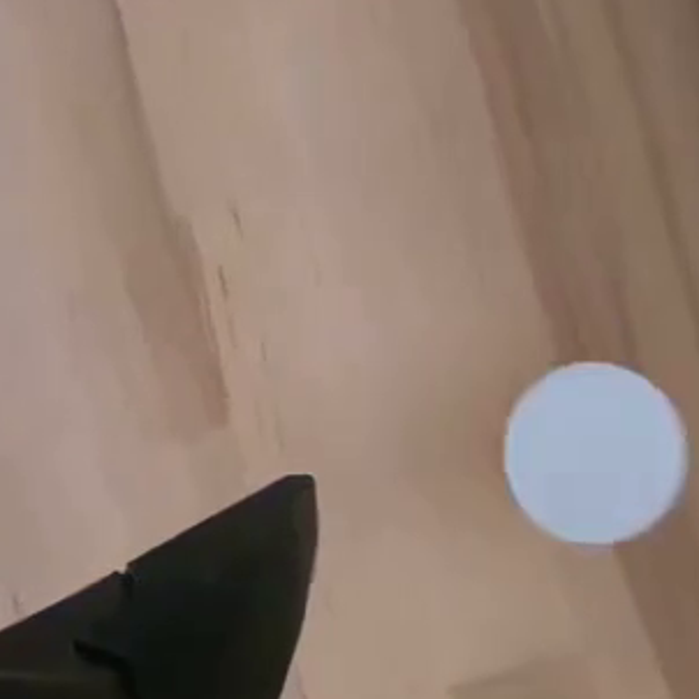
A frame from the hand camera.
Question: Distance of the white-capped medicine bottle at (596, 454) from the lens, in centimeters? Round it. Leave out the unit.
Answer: 18

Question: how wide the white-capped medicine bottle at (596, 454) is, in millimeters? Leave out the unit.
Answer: 44

